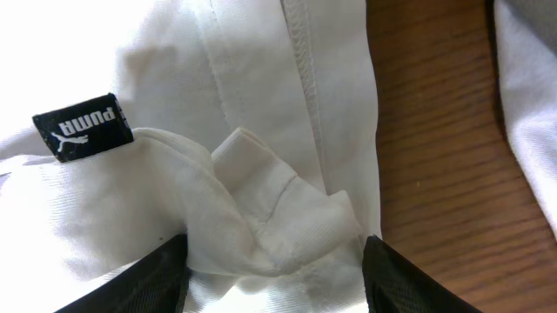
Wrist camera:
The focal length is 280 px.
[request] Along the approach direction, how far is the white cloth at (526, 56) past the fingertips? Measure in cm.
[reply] 1.3 cm
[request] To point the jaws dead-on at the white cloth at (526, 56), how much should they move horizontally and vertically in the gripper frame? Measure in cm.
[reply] 7.1 cm to the right, 6.4 cm up
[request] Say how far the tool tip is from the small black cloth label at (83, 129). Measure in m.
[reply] 0.070 m
